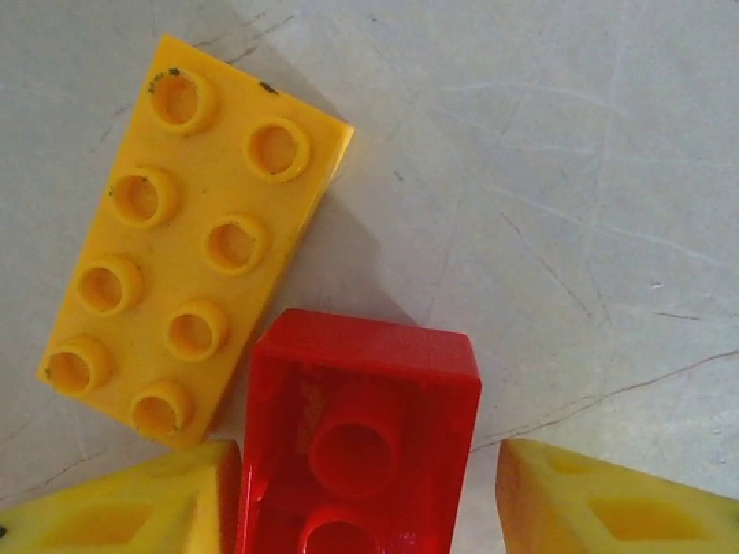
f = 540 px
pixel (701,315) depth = 90 millimeters
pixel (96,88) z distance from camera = 91 millimeters
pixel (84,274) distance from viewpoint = 84 millimeters
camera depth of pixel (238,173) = 81 millimeters
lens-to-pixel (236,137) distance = 80 millimeters
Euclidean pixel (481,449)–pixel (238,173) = 65 millimeters
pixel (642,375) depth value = 93 millimeters
